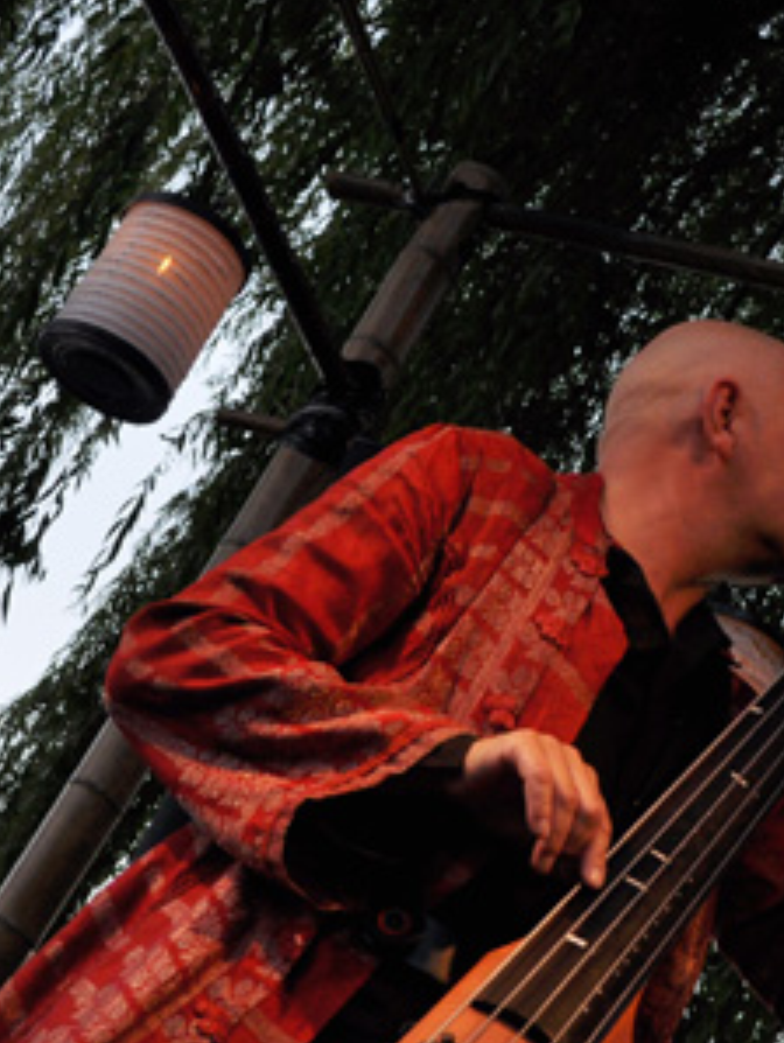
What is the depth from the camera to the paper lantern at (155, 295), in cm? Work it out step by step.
Edge pixels: (203, 209), (81, 404)
True size parallel to the image plane ≈ 29.4 cm
Size in the image = √((203 - 81)² + (404 - 209)²) = 230 px
Focal length ≈ 2060 px
Distance from the camera = focal length · true size / size in the image = 2060 · 29.4 / 230 = 263.3 cm
